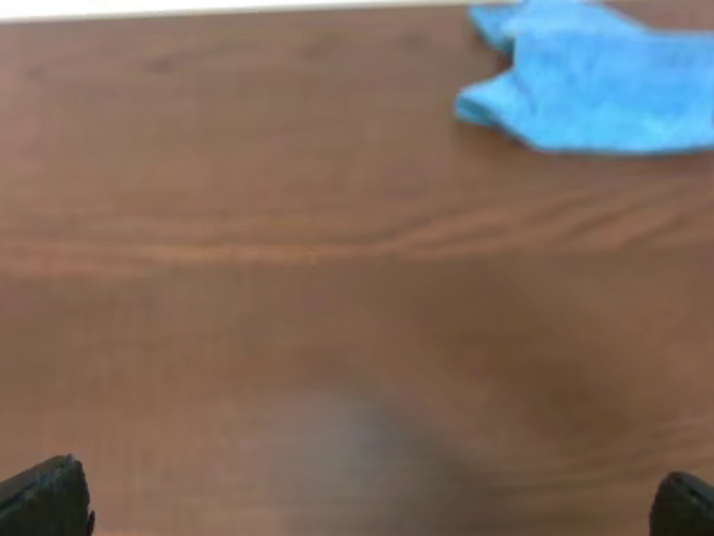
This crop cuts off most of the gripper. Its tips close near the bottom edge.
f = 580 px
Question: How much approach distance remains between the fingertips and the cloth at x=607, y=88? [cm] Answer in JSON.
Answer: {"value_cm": 38.6}

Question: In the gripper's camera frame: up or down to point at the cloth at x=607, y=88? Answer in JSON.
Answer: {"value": "up"}

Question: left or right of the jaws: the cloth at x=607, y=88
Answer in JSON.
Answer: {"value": "right"}

